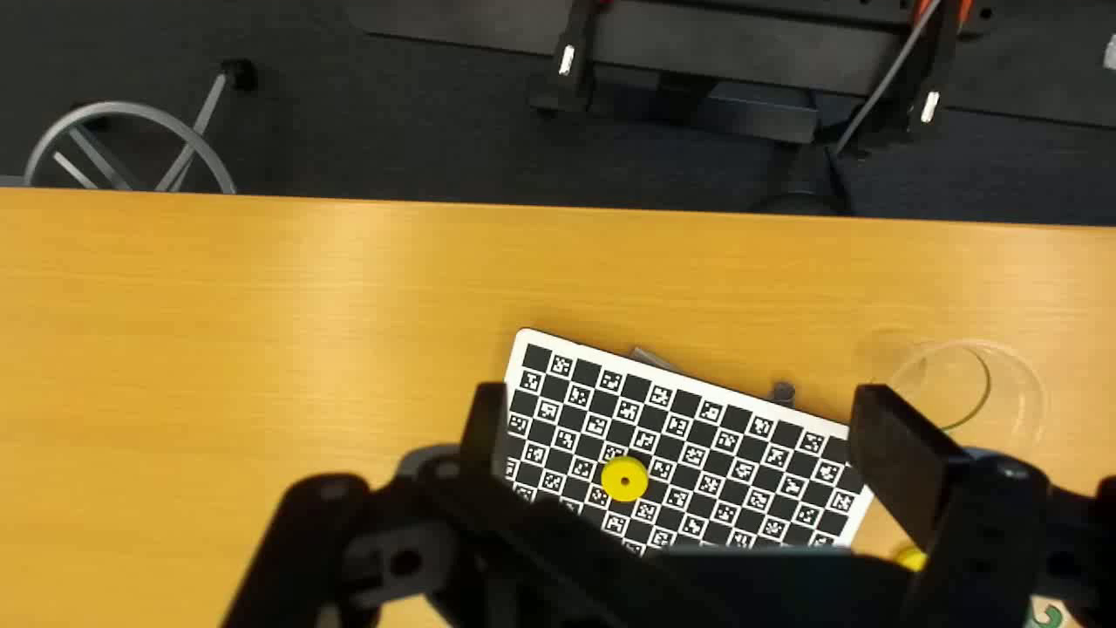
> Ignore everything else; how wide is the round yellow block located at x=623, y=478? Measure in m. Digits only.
0.038
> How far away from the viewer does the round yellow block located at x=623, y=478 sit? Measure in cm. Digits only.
51.1
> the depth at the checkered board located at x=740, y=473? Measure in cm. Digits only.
50.4
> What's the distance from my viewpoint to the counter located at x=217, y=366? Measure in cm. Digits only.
55.3
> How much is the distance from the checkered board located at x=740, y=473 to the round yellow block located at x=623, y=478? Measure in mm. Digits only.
92
